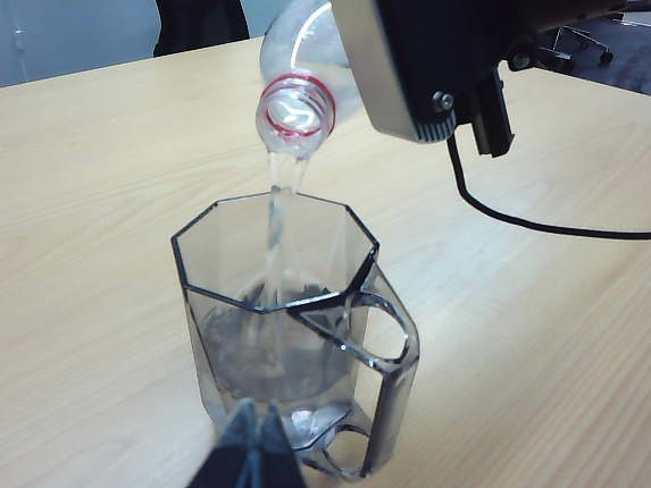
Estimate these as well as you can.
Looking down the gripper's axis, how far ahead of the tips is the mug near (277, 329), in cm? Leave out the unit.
7.1
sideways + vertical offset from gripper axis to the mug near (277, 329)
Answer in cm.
0.2 left, 4.1 down
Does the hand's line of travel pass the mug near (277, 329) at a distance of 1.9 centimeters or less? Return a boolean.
false
